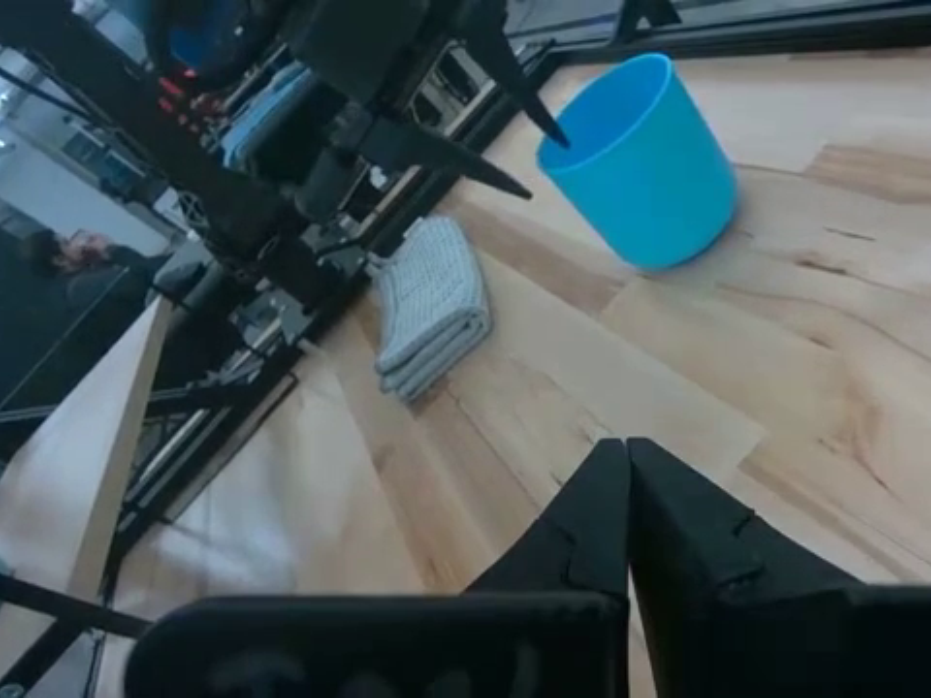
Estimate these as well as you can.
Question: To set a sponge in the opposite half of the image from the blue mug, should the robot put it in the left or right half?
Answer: Left

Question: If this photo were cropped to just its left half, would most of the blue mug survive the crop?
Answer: No

